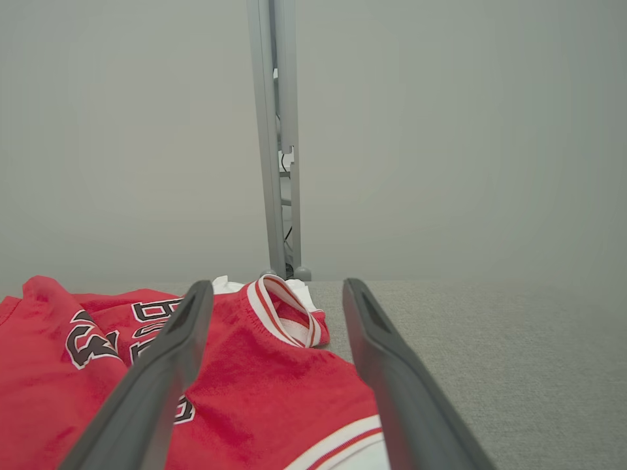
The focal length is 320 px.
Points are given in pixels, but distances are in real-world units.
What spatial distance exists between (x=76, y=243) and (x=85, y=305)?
429 mm

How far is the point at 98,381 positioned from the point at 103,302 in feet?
0.449

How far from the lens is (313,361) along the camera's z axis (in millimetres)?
224

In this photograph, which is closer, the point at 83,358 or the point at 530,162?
the point at 83,358

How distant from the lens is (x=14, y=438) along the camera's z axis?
17.6 cm

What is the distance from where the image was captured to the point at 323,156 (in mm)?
622

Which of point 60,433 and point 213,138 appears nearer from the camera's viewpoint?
point 60,433

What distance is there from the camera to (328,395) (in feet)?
0.686

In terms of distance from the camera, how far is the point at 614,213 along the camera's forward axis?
0.667 metres

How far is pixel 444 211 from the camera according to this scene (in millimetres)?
663

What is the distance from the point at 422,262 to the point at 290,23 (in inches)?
19.80

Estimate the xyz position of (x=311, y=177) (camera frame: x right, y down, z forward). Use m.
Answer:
(-0.007, -0.109, 0.635)

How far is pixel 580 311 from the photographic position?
0.355 m

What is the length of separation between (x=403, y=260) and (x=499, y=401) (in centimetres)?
47.7

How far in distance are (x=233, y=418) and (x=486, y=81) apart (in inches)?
24.78

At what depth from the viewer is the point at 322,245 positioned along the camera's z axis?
0.689 meters

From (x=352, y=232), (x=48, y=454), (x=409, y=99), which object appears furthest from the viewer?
(x=352, y=232)

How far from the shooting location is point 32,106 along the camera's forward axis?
549 millimetres

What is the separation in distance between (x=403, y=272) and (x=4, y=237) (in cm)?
87.9

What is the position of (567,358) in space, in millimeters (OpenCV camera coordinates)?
(208, 102, 279)

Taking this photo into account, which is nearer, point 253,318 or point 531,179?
point 253,318

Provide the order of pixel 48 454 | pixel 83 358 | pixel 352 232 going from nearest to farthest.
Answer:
pixel 48 454 < pixel 83 358 < pixel 352 232

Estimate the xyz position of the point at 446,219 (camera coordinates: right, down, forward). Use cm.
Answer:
(25.5, -2.8, 66.8)
